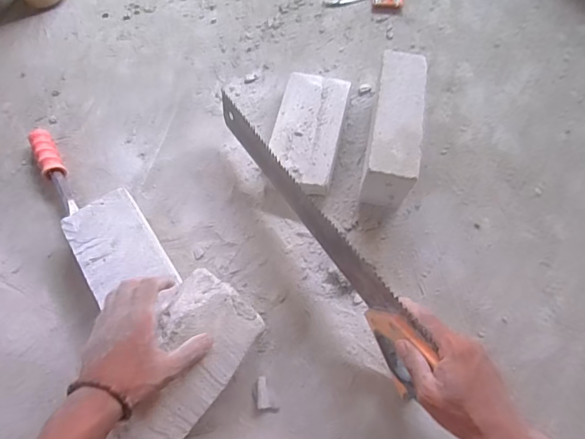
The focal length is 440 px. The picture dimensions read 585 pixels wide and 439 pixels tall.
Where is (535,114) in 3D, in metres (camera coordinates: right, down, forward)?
(0.382, -0.165, 0.688)

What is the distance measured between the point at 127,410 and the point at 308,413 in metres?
0.235

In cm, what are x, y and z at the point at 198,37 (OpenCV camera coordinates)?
(-17.3, -33.5, 80.8)

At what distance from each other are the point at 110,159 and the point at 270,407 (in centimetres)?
45.3

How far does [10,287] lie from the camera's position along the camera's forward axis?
0.623 m

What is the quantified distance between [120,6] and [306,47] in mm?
387

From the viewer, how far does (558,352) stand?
54.6 cm

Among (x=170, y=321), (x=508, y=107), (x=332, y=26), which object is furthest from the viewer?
(x=332, y=26)

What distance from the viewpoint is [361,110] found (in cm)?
71.2

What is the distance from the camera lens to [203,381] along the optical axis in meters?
0.470

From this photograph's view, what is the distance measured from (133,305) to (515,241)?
50.2 centimetres

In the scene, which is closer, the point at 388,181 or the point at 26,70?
the point at 388,181

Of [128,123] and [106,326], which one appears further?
[128,123]

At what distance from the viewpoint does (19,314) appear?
1.989 feet

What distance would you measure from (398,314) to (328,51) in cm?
50.3

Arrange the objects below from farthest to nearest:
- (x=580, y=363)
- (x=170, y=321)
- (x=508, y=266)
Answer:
1. (x=508, y=266)
2. (x=580, y=363)
3. (x=170, y=321)

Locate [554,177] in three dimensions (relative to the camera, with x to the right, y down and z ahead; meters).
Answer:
(0.381, -0.062, 0.638)

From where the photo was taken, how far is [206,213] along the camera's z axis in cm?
65.7

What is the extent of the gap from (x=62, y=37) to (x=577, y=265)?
37.09 inches

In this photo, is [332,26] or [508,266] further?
[332,26]

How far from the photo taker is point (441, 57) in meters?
0.749

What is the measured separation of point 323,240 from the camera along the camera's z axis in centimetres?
55.0

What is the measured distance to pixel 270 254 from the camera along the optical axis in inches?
24.50
